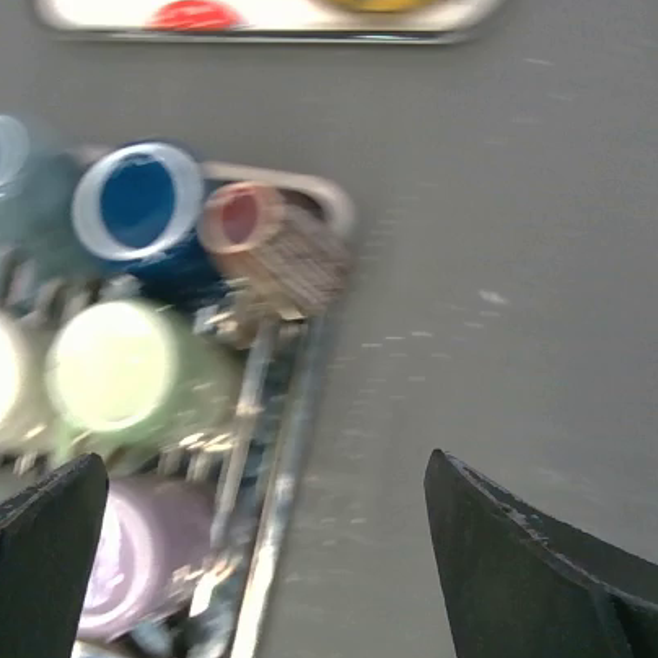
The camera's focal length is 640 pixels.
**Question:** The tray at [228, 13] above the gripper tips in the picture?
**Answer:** Yes.

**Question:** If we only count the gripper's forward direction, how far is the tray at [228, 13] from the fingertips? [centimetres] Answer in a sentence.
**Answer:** The remaining forward travel before the fingers are even with the tray at [228, 13] is 43.3 cm.

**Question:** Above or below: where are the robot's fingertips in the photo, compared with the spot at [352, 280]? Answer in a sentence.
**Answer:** In the photo, the robot's fingertips are below the spot at [352, 280].

